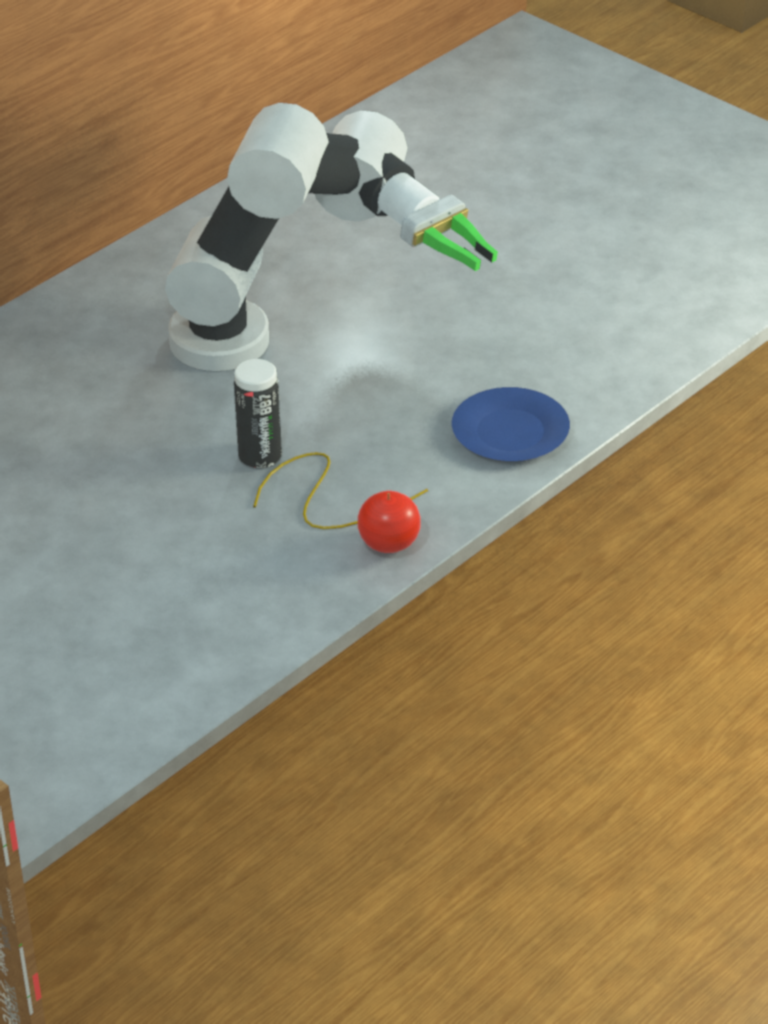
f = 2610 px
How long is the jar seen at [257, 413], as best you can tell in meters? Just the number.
0.15
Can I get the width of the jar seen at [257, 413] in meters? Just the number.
0.06
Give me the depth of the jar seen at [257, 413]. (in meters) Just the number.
3.49
